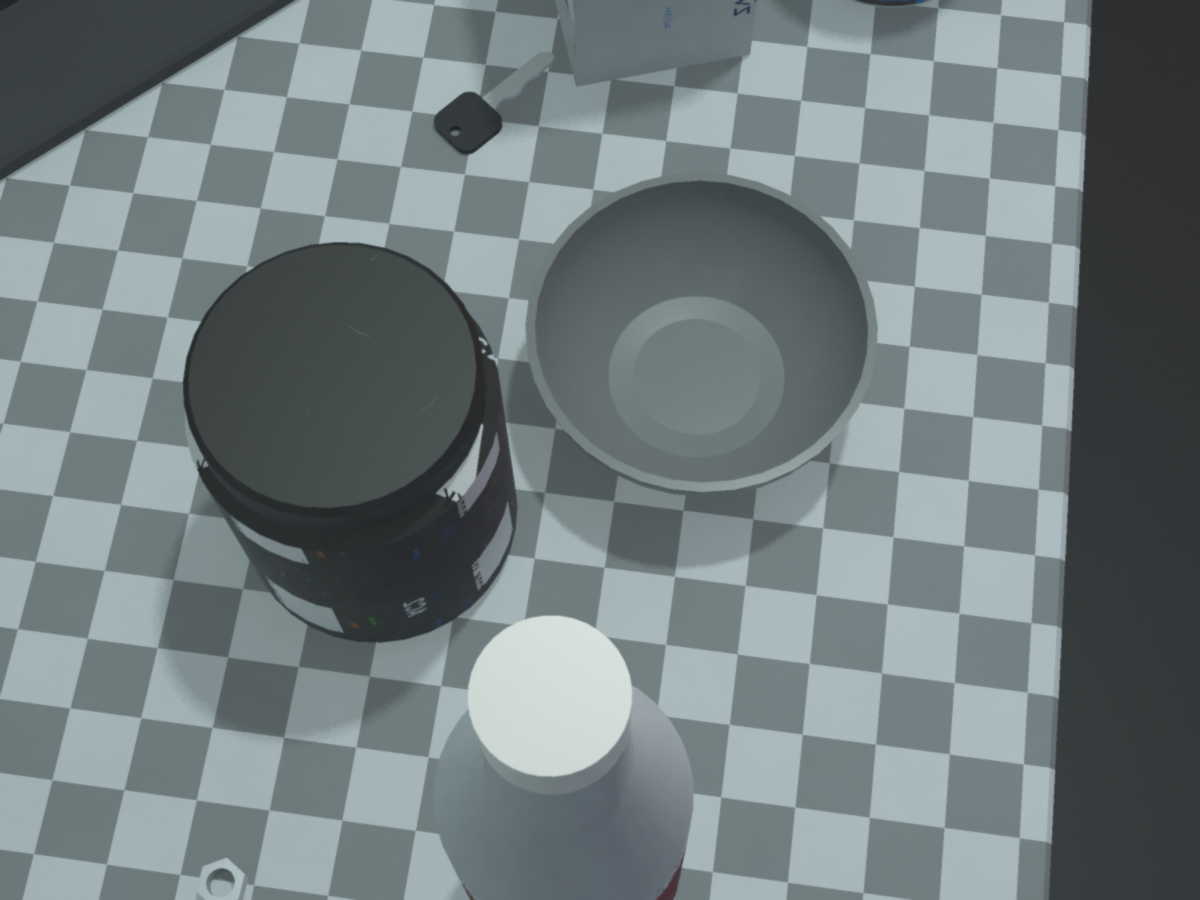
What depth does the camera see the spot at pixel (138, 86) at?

64.5 centimeters from the camera.

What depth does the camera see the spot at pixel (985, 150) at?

64.1 centimeters from the camera.

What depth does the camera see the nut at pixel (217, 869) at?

54.6 centimeters from the camera.

